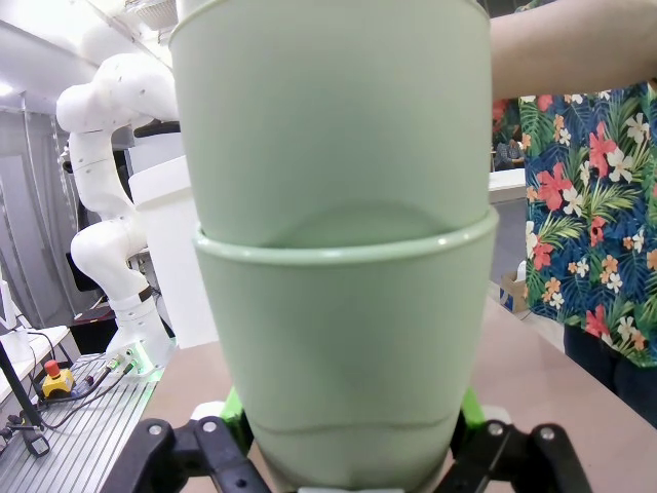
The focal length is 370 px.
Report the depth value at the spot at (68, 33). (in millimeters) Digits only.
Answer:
2224
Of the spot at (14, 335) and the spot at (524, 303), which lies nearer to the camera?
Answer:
spot at (14, 335)
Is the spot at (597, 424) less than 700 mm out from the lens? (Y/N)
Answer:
Y
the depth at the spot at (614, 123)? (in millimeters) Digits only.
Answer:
372
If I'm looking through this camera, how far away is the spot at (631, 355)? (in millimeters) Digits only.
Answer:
406
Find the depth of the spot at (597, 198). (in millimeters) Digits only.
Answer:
441
